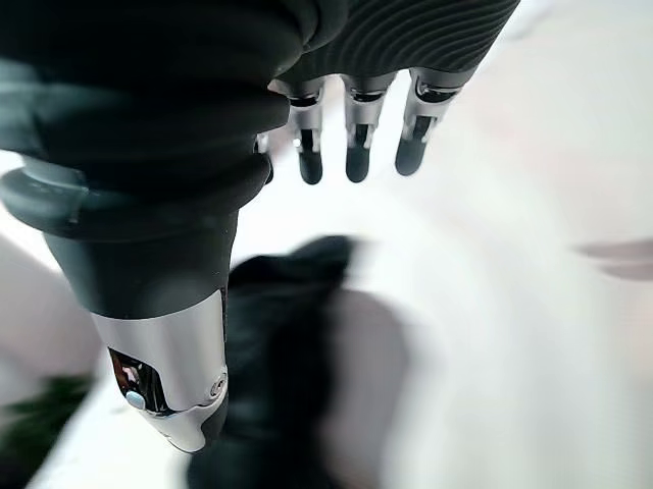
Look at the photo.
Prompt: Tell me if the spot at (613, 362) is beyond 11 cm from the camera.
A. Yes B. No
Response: A

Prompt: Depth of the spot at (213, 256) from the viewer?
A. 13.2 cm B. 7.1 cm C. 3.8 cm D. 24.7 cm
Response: B

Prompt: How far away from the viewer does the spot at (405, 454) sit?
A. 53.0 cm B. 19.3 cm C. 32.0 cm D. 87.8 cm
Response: B

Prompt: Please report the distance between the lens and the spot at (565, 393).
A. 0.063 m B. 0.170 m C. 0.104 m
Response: B

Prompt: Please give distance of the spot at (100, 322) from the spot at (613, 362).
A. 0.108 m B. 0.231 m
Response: B

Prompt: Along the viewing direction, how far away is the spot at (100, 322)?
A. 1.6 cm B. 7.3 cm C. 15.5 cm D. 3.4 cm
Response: B

